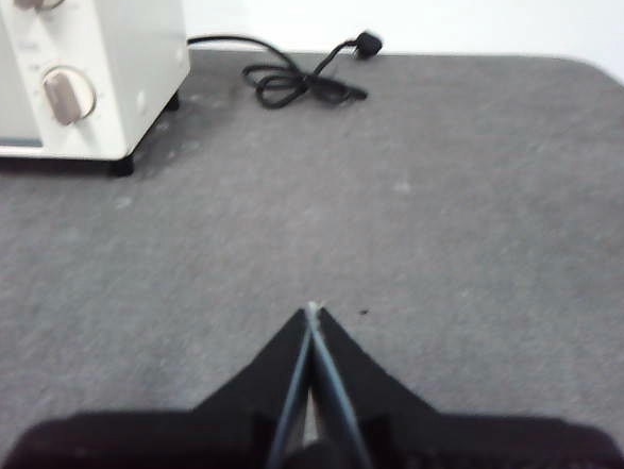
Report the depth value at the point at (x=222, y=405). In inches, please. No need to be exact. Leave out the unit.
3
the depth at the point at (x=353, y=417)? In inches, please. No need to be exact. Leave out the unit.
3
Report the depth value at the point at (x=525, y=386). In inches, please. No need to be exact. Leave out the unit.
10
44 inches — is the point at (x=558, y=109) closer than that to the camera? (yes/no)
yes
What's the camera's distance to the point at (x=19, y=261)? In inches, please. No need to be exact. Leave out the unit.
13
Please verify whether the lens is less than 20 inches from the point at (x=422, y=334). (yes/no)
yes
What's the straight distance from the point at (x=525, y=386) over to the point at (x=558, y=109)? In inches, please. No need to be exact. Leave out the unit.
17
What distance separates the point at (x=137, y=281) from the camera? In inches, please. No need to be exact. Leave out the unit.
12
